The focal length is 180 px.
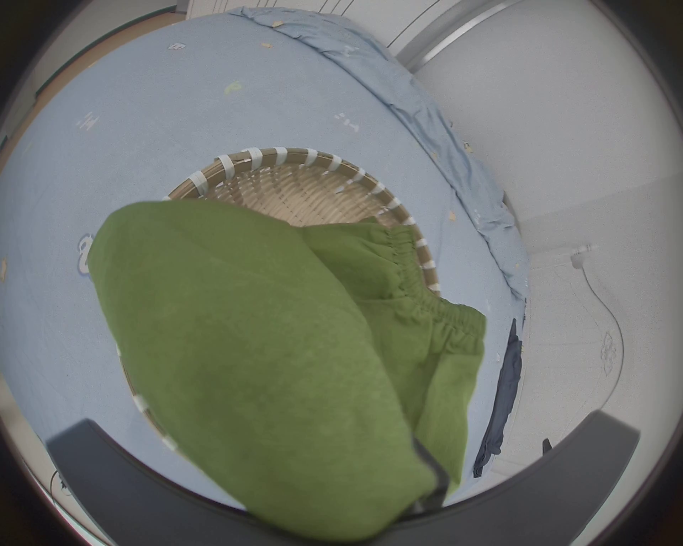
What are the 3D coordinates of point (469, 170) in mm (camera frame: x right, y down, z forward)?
(392, -314, 447)

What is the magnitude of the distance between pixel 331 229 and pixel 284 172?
0.076 m

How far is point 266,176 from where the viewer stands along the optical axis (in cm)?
14.7

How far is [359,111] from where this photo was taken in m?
0.309

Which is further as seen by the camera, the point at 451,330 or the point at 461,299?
the point at 461,299

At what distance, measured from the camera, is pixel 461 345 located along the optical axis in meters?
0.162

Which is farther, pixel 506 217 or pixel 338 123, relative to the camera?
pixel 506 217

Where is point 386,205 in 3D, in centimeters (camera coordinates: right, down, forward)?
(4.8, -7.3, 18.9)

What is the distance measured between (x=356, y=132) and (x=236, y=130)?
209 mm

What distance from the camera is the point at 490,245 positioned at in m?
0.543

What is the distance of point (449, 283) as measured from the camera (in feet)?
1.160

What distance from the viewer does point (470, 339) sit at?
0.541ft

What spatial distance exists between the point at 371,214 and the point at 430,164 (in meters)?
0.370

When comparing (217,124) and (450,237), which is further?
(450,237)

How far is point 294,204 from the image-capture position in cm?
17.7

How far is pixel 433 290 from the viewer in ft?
0.639

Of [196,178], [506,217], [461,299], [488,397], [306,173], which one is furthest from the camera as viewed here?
[506,217]

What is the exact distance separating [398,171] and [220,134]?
0.306 meters

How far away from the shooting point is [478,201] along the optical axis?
0.480 metres

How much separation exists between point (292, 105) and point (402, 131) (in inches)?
11.45

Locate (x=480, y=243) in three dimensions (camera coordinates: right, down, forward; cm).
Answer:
(45.0, -9.8, 50.7)

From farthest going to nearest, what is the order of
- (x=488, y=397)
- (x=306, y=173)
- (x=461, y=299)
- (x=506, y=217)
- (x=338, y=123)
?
1. (x=506, y=217)
2. (x=488, y=397)
3. (x=461, y=299)
4. (x=338, y=123)
5. (x=306, y=173)

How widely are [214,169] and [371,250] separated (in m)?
0.155
